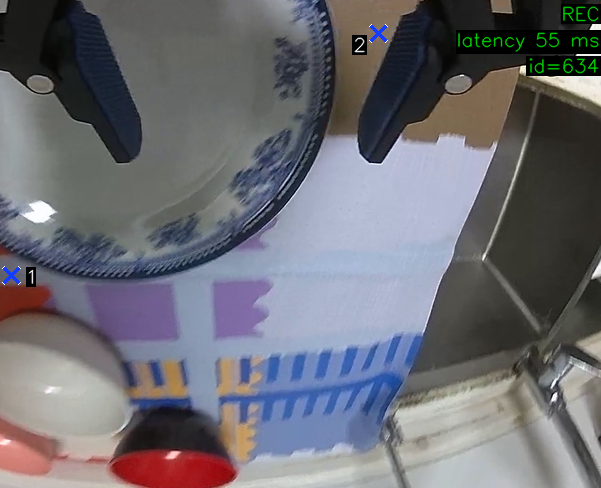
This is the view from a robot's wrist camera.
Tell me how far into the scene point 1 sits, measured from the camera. 18.3 centimetres
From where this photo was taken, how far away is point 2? 15.7 centimetres
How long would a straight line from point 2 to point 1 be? 25.7 centimetres
